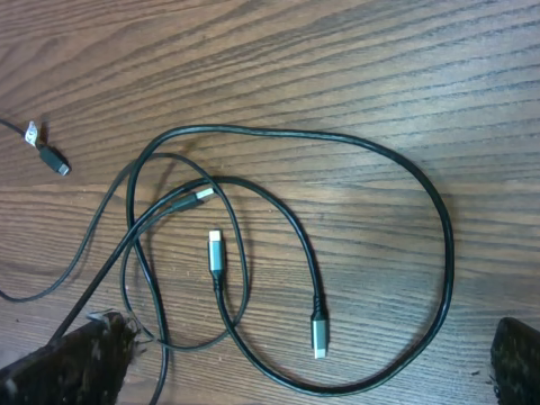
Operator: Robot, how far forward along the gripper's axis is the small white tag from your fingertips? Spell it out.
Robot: Nine inches.
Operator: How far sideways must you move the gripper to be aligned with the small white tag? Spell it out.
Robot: Left by nine inches.
